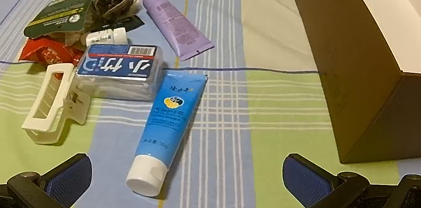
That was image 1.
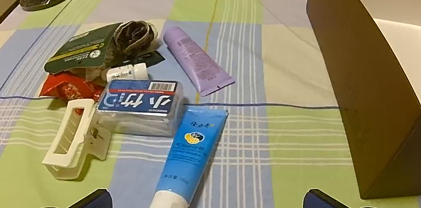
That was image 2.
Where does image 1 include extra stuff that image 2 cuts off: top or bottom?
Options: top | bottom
bottom
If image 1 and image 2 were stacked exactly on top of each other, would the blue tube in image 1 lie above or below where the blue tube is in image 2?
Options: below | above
above
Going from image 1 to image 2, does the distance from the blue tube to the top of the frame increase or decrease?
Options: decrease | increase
increase
